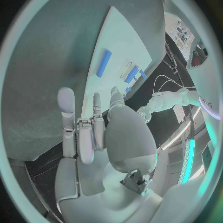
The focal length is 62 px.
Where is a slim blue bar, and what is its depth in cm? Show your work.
Position in the image: (103, 63)
Opposite edges: (98, 76), (108, 50)
Size in pixels = sqrt((108 - 98)^2 + (76 - 50)^2) = 28 px
Real size ≈ 4.9 cm
Depth = focal length * real size / size in pixels = 62 * 4.9 / 28 = 10.8 cm
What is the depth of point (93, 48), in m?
0.09
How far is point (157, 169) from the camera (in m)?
1.26
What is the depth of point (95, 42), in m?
0.08
